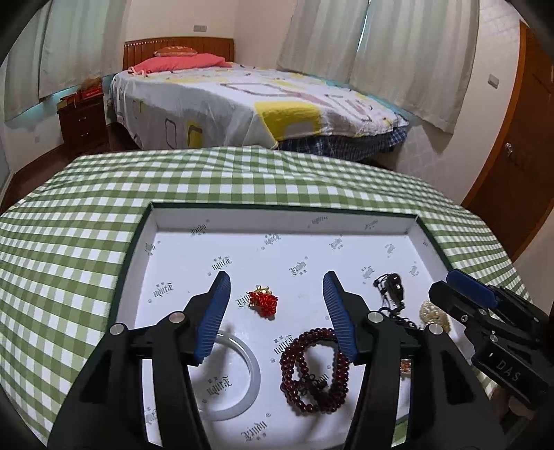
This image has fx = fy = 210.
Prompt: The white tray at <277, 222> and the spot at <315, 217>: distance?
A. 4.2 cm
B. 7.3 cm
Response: A. 4.2 cm

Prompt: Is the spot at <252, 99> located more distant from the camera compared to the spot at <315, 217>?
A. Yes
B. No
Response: A. Yes

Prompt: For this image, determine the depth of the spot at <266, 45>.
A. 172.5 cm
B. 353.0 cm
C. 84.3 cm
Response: A. 172.5 cm

